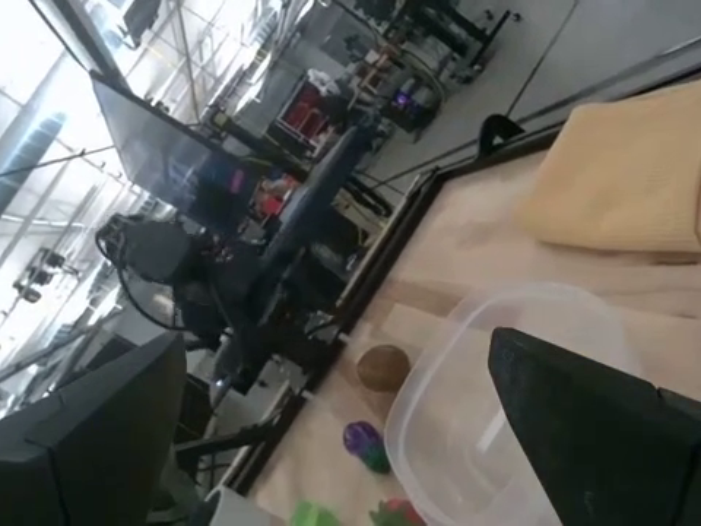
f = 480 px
end effector to the orange cloth near [647, 184] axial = 22.4 cm.
the orange cloth near [647, 184] sideways correction = Right 22.9 cm.
